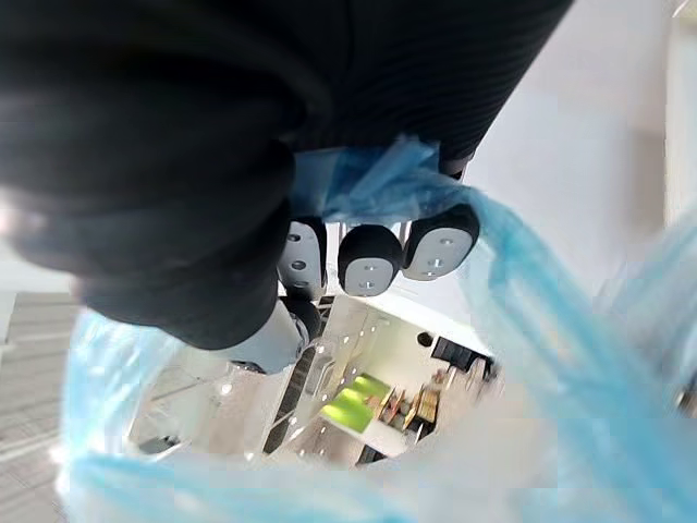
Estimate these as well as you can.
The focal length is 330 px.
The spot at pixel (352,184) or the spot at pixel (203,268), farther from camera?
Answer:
It would be the spot at pixel (352,184).
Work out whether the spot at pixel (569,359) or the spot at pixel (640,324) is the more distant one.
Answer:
The spot at pixel (640,324) is the more distant one.
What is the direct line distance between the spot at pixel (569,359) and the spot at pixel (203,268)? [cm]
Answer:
About 11.0 centimetres, straight-line.
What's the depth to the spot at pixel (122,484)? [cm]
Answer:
Maybe 11.0 centimetres.
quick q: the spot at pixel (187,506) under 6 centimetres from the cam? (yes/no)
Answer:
no
